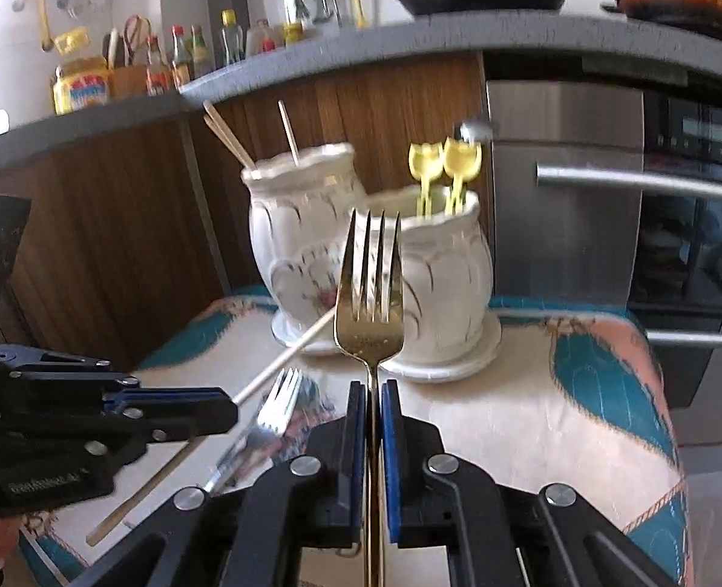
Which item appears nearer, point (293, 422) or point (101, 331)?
point (293, 422)

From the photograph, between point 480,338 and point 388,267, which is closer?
point 388,267

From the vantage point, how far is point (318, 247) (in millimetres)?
237

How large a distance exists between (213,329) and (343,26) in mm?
931

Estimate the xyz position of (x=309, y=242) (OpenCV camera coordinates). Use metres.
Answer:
(-0.033, -0.033, 0.237)

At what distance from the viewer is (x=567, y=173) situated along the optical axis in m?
0.355

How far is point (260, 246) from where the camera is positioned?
253mm

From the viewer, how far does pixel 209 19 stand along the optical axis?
2.858 ft

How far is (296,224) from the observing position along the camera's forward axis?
23.3 centimetres

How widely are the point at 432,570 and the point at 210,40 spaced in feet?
4.182

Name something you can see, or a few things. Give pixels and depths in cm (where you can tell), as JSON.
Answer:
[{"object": "chopstick", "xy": [290, 354]}, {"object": "steel oven", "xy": [647, 245]}, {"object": "holder", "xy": [441, 282], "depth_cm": 20.4}, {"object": "silver fork", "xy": [278, 397], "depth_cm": 26.3}, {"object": "gold fork", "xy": [371, 294], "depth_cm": 14.5}]

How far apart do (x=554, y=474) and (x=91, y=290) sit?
0.548m

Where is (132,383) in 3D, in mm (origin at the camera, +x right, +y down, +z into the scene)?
(-109, 42, 149)

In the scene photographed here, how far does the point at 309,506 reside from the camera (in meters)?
0.070

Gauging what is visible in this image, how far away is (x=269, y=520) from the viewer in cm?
6.0

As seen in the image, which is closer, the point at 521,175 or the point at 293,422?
the point at 293,422

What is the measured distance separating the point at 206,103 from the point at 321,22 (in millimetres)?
606

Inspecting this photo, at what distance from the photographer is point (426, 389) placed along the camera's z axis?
24.6cm
